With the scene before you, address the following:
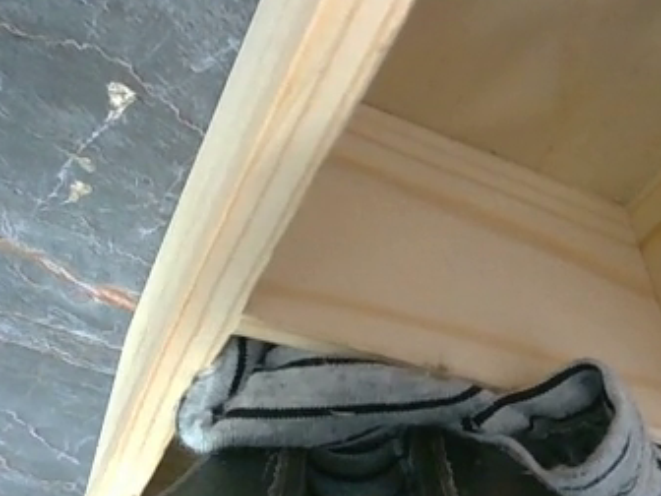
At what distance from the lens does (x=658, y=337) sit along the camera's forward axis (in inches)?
4.84

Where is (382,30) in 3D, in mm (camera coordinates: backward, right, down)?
(-60, 4, -17)

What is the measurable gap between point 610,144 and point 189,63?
74 mm

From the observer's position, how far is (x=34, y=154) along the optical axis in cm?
14.3

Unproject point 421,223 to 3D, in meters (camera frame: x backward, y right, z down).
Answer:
(-0.117, 0.014, -0.004)

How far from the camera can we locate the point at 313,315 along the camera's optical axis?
9.6cm

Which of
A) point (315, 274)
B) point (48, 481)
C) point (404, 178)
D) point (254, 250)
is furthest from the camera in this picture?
point (48, 481)

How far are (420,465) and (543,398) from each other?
2.2 centimetres

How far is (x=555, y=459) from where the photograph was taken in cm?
10.2

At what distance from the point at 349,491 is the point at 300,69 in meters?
0.063

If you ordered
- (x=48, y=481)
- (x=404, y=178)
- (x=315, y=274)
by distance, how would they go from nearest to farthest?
(x=315, y=274)
(x=404, y=178)
(x=48, y=481)

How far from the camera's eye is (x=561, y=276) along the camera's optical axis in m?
0.123

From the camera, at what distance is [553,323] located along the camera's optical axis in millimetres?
114

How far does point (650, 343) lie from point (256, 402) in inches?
2.58

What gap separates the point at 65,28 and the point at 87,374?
0.326 feet

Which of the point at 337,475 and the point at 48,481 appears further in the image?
the point at 48,481

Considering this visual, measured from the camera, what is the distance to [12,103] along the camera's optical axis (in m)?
0.135

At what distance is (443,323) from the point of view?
0.105 meters

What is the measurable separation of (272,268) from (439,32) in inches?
1.94

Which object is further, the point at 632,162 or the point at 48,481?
the point at 48,481

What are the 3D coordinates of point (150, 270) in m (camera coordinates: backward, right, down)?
(-0.165, -0.038, 0.005)

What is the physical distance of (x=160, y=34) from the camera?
0.406ft
